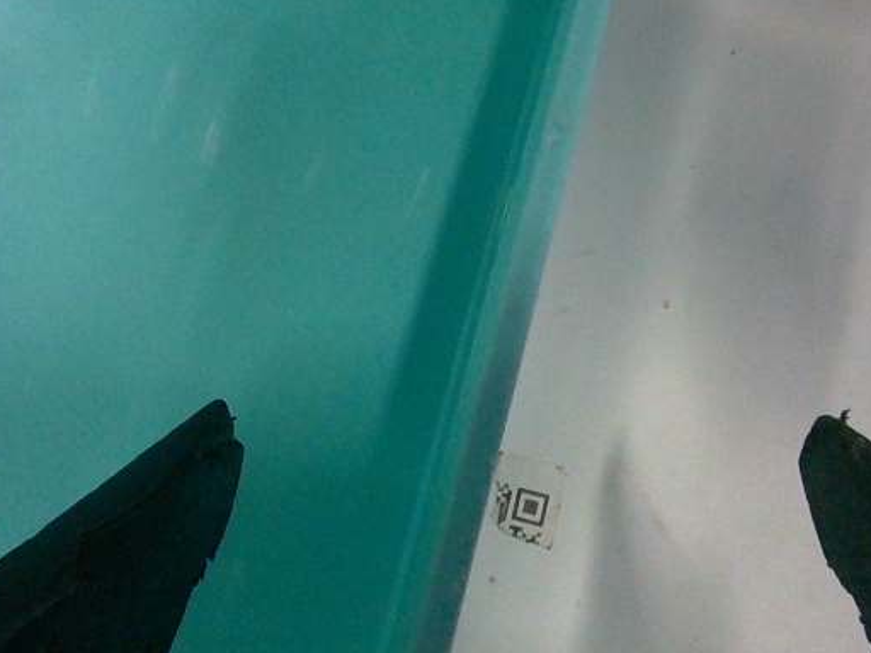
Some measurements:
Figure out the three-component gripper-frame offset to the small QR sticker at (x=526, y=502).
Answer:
0.7cm to the right, 5.7cm down and 3.6cm forward.
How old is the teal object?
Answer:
I can't tell its age from the photo.
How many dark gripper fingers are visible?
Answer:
There are two dark gripper fingers visible.
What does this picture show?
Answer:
A close view of a smooth teal surface with a raised edge beside a whitish, slightly dirty surface, with two dark gripper fingers poking in from the sides.
